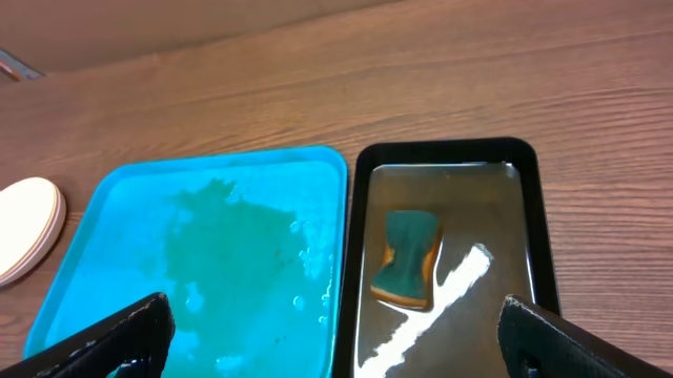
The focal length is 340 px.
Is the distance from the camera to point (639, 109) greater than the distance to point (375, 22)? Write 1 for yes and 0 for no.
0
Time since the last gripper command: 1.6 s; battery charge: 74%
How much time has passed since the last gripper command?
The time since the last gripper command is 1.6 s.
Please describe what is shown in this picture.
A blue tray with wet patches and a black-rimmed tray holding a green and orange sponge rest on a brown wooden surface, with round pale items at the left edge and two dark gripper fingers at the bottom.
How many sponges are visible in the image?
One sponge
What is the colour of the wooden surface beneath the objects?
Brown
